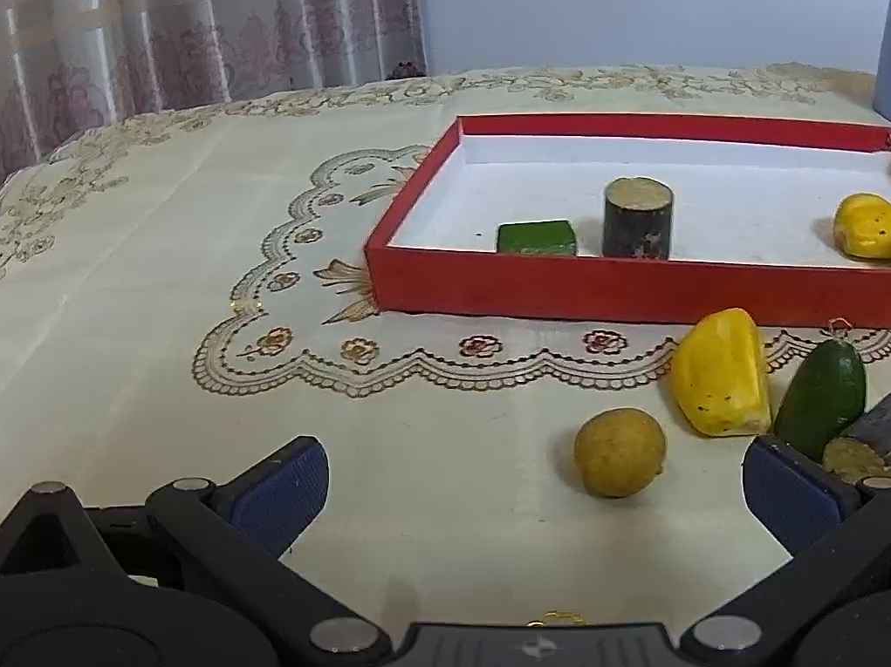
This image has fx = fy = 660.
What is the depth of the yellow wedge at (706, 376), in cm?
24.8
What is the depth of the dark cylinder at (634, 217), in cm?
31.1
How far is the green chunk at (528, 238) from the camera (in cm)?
28.9
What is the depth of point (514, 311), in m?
0.289
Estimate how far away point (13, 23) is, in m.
0.618
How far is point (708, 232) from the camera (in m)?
0.352
